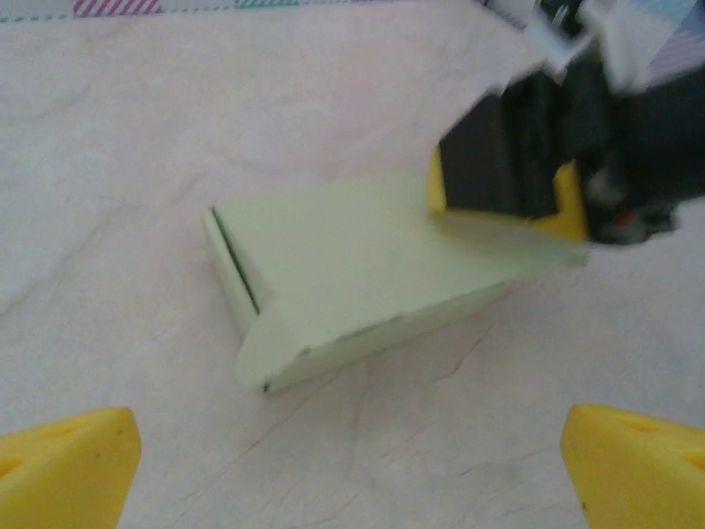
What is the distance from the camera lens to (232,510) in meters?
0.19

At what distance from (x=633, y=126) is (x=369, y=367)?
17.4cm

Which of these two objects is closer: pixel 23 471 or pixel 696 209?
pixel 23 471

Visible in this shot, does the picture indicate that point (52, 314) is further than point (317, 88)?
No

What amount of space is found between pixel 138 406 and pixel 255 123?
0.817ft

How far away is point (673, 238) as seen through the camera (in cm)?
38.4

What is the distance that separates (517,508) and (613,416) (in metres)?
0.17

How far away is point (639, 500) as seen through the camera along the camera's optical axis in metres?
0.07

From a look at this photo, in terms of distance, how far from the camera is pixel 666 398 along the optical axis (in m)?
0.28

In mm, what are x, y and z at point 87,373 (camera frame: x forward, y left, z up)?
(218, 132, -55)

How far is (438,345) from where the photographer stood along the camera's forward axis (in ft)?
0.88

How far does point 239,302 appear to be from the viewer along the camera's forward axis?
8.68 inches

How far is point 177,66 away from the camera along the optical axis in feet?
1.32

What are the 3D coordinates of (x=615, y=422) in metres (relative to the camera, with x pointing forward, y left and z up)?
(0.079, -0.049, -0.029)

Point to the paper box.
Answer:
(353, 271)

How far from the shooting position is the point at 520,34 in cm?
61.8

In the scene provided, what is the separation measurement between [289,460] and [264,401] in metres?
0.03

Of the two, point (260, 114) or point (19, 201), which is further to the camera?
point (260, 114)
